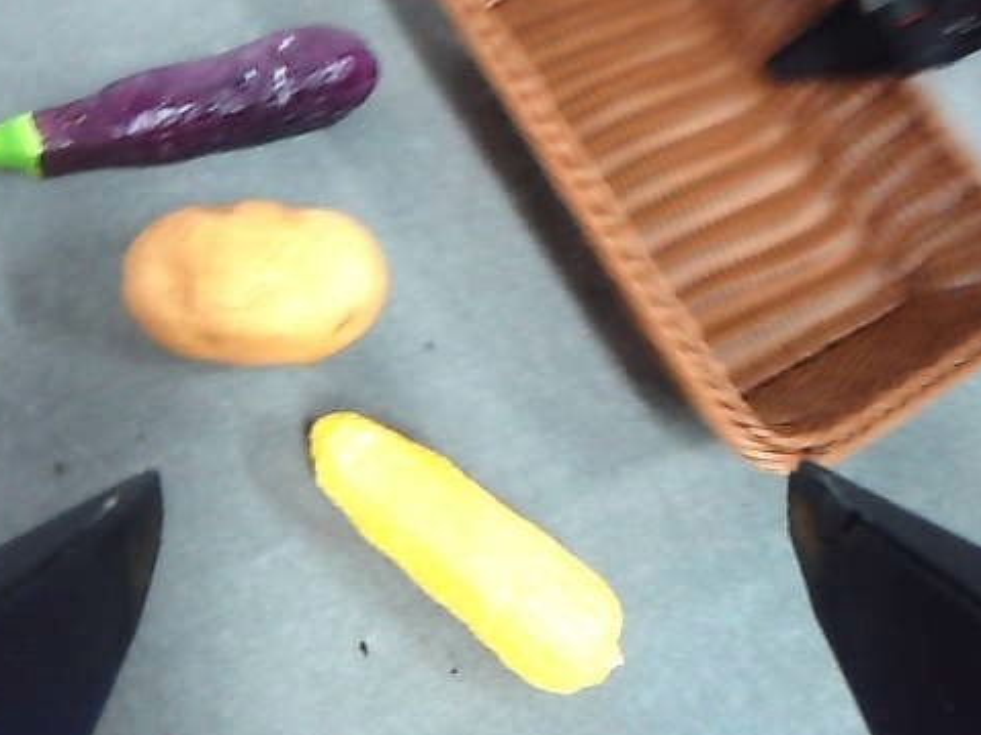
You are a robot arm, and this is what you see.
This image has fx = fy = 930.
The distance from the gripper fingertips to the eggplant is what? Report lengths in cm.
29.1 cm
